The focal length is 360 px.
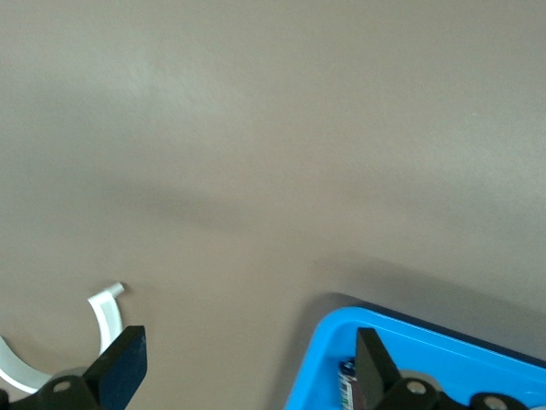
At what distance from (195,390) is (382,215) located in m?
0.280

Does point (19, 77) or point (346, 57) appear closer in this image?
point (346, 57)

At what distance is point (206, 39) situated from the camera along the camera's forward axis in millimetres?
324

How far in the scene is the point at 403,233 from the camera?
336 mm

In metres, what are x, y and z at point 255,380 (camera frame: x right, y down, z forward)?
(-0.018, 0.190, 0.382)

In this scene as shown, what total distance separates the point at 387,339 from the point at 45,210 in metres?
0.379

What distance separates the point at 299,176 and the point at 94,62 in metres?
0.224

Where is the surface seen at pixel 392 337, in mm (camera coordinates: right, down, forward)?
(120, 134, 354)

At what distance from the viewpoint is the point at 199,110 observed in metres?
0.337

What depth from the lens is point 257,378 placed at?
38.1 centimetres

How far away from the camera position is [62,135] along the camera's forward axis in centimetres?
35.7

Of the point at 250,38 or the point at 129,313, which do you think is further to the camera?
the point at 129,313

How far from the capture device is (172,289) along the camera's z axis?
0.374 metres

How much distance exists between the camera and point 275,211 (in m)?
0.346

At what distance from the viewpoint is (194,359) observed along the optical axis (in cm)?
38.6

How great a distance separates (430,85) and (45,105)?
14.40 inches

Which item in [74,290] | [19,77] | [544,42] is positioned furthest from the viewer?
[74,290]

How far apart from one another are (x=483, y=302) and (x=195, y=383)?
0.312 m

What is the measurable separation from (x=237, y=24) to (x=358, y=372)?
0.296 meters

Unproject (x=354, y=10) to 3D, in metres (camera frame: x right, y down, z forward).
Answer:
(0.070, -0.167, 0.307)

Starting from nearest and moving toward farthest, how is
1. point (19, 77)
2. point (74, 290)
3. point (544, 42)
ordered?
point (544, 42) < point (19, 77) < point (74, 290)

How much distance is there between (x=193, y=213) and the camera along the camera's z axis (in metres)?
0.356
